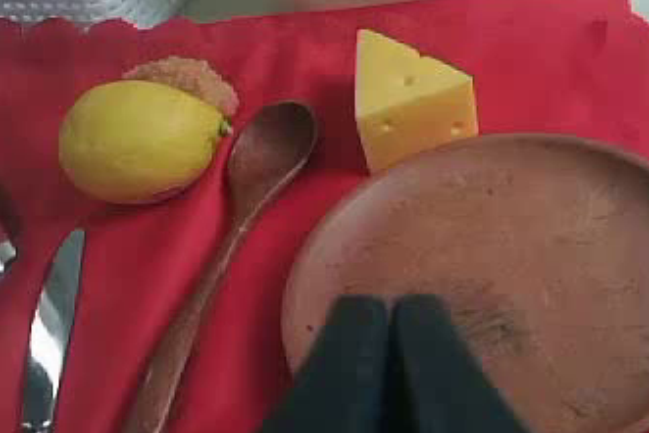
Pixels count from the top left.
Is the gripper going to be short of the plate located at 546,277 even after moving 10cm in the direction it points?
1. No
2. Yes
2. Yes
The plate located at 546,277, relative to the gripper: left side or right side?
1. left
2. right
2. right
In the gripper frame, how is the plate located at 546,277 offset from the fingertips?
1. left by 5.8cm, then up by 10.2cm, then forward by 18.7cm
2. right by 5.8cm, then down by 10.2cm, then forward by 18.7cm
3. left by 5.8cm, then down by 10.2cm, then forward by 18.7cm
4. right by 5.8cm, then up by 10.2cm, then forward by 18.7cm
2. right by 5.8cm, then down by 10.2cm, then forward by 18.7cm
